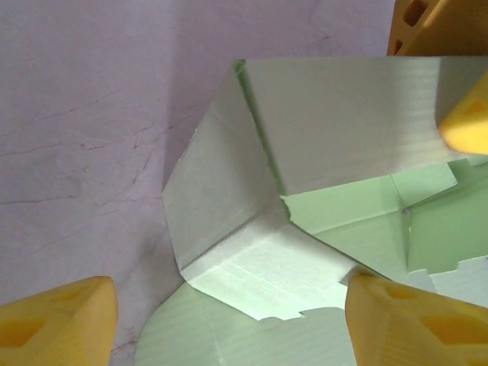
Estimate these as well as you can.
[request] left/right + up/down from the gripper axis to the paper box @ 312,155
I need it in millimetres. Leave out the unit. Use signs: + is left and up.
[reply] (-22, 31)
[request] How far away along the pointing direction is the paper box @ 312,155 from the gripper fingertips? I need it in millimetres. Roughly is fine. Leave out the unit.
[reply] 19
